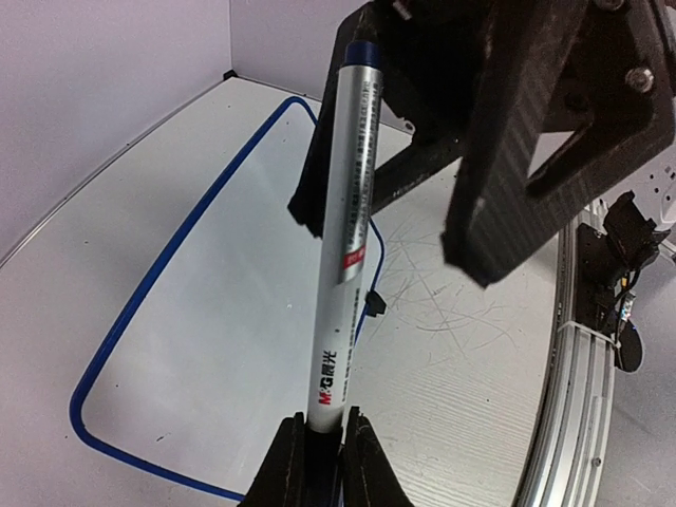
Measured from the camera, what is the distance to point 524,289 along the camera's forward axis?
16.95 inches

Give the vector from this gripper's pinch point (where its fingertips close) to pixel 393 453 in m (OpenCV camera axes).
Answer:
(0.061, 0.146, 0.208)

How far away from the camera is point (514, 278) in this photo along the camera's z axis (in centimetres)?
44.1

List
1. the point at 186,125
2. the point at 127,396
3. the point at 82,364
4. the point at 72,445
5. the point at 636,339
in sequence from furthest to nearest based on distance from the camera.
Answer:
the point at 186,125 → the point at 636,339 → the point at 82,364 → the point at 72,445 → the point at 127,396

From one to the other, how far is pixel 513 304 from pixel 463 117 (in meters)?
0.37

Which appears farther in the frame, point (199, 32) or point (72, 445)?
point (199, 32)

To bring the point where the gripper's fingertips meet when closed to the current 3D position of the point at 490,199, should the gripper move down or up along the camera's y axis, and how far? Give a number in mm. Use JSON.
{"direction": "up", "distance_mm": 58}

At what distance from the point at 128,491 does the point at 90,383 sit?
0.704 feet

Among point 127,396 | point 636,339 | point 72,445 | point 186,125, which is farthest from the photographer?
point 186,125

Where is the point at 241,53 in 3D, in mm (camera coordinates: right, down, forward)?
(-192, -422, 693)

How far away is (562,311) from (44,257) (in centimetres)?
71.2

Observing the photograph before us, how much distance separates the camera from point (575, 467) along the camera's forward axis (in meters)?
0.28

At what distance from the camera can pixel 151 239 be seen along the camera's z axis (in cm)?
42.8

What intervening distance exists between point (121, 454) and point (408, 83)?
21.0cm

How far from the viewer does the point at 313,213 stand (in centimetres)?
9.6

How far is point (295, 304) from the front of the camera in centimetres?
27.6

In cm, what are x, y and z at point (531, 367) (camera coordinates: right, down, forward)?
(24.0, 14.2, 36.4)

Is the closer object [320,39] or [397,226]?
[397,226]

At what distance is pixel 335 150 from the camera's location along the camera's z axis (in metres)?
0.08

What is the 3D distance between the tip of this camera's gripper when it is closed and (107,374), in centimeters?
11.9

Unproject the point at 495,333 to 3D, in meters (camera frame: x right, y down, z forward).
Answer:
(0.198, 0.103, 0.389)

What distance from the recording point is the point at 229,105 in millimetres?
628

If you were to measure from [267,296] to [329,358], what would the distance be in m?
0.17

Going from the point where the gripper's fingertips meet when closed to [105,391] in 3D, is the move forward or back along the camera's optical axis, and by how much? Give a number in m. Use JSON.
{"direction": "forward", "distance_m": 0.047}

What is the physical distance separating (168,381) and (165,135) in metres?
0.51

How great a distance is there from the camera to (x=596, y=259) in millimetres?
427

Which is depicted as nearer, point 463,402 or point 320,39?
point 463,402
